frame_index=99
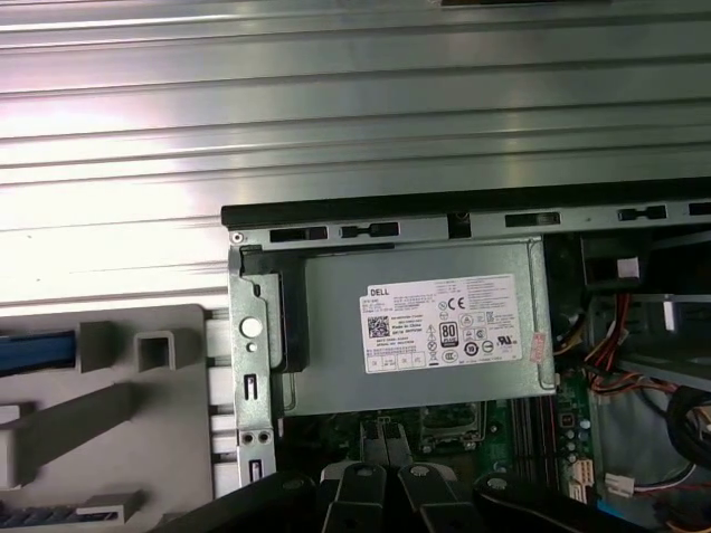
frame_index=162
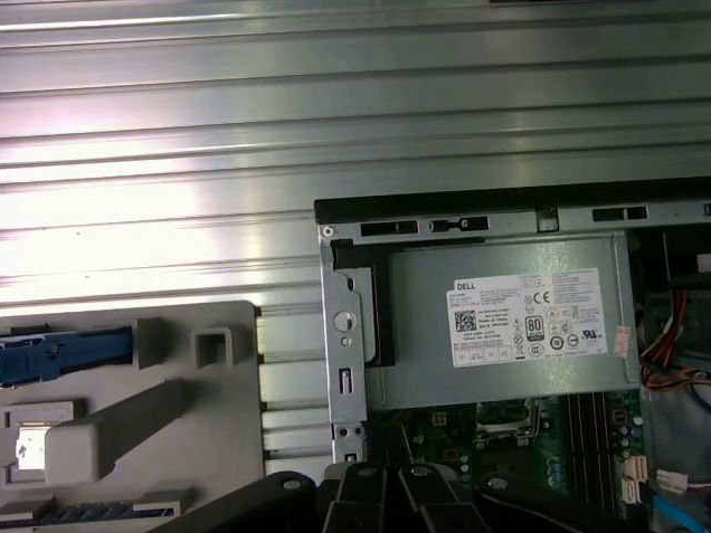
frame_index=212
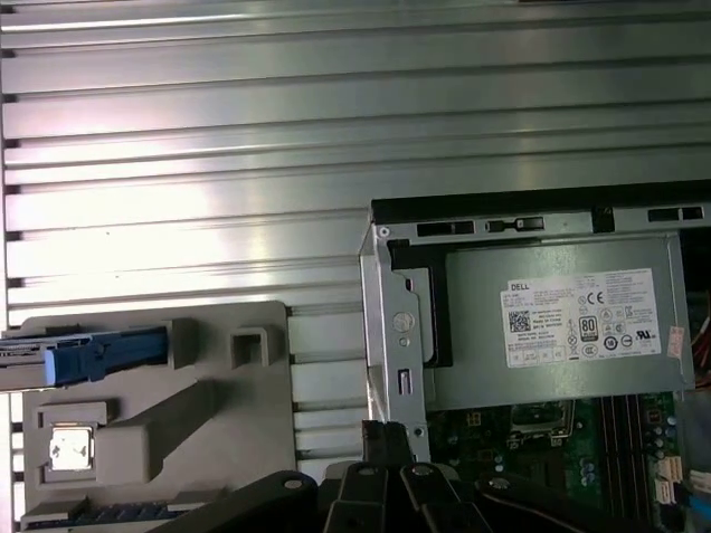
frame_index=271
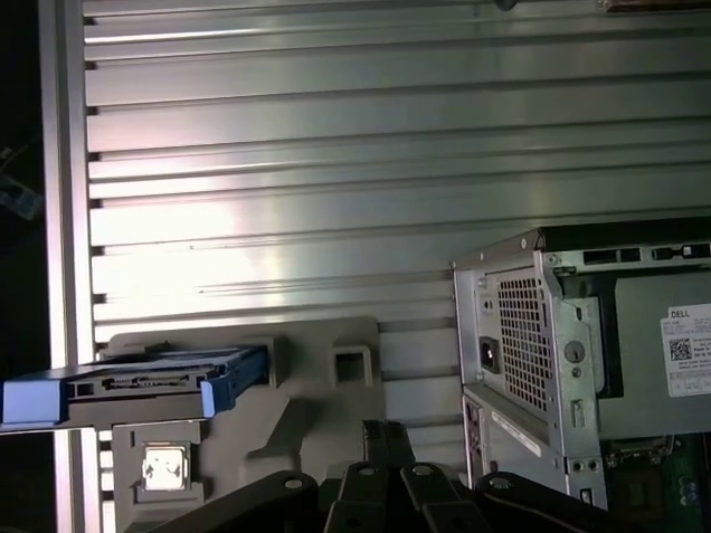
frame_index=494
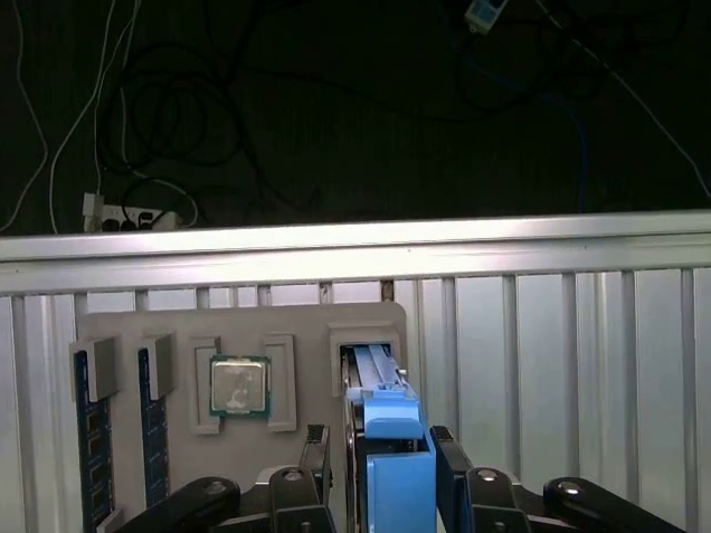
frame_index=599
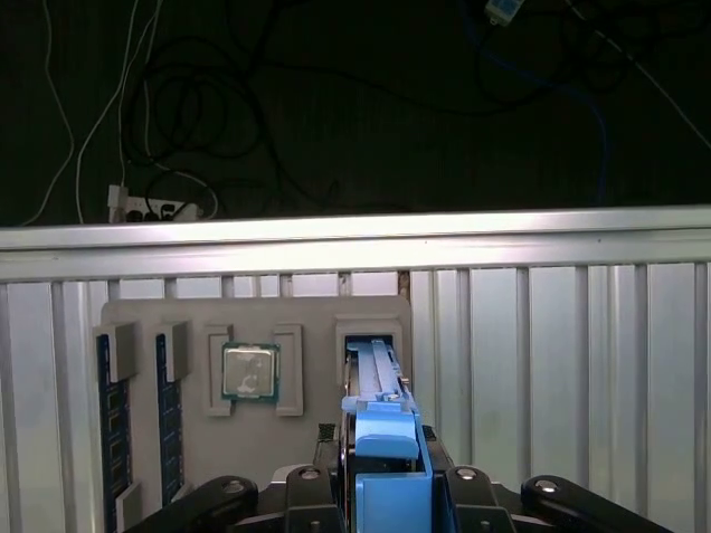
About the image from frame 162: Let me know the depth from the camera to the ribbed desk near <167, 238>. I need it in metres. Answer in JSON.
{"value_m": 0.374}
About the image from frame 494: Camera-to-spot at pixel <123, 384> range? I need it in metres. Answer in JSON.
{"value_m": 0.276}
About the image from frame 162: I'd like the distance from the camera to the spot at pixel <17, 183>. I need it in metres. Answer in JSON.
{"value_m": 0.374}
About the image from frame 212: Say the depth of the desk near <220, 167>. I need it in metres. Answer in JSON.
{"value_m": 0.378}
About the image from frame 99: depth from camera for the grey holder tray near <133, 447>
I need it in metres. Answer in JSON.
{"value_m": 0.356}
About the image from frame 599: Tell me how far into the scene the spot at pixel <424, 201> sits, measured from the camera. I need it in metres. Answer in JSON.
{"value_m": 1.116}
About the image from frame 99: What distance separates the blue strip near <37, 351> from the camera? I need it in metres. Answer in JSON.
{"value_m": 0.289}
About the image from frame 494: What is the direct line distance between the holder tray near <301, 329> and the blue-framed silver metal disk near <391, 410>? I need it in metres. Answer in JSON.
{"value_m": 0.152}
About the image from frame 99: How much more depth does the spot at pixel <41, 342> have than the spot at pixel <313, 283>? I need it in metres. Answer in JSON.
{"value_m": 0.076}
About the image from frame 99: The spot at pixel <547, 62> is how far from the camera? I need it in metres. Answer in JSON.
{"value_m": 0.393}
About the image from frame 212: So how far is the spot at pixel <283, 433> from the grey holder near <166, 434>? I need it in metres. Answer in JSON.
{"value_m": 0.127}
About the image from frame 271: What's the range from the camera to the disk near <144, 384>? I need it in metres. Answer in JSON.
{"value_m": 0.207}
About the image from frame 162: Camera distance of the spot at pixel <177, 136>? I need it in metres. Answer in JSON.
{"value_m": 0.380}
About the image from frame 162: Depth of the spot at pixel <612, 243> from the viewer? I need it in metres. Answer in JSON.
{"value_m": 0.220}
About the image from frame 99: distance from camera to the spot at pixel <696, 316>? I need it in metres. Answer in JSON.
{"value_m": 0.365}
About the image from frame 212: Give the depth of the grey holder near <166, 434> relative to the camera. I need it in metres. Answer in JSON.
{"value_m": 0.249}
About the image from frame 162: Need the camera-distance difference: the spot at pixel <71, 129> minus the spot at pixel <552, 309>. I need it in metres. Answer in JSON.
{"value_m": 0.161}
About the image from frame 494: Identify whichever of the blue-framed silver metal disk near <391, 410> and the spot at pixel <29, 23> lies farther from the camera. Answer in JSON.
{"value": "spot at pixel <29, 23>"}
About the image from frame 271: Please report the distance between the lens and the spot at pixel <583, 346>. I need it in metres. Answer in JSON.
{"value_m": 0.194}
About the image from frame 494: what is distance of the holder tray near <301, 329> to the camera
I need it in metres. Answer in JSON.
{"value_m": 0.278}
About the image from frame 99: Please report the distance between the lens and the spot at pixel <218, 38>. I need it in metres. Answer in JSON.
{"value_m": 0.388}
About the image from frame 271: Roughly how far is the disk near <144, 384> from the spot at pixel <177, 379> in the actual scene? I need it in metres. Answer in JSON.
{"value_m": 0.015}
